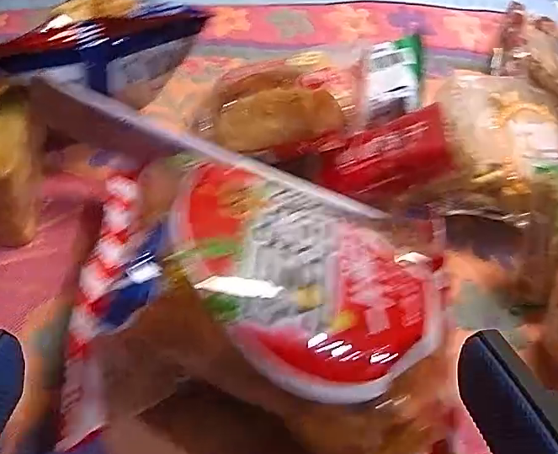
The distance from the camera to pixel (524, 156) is 184 mm.
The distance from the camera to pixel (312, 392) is 99 mm.
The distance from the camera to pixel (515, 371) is 88 mm.
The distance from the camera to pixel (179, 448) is 133 mm.
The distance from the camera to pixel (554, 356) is 158 mm.
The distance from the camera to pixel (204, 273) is 105 mm.
